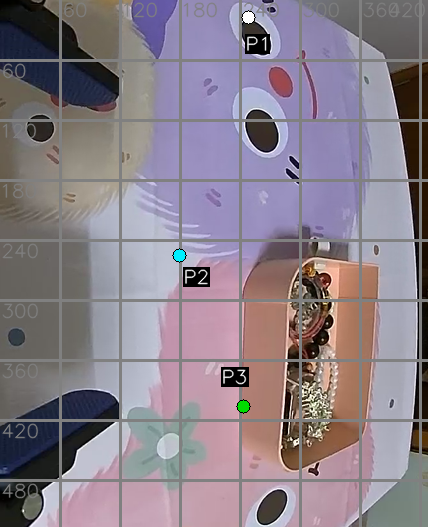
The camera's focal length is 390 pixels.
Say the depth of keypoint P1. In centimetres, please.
around 33.1 cm
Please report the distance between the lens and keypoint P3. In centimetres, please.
around 30.6 cm
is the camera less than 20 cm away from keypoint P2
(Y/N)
N
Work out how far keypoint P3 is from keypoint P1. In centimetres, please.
around 35.9 cm
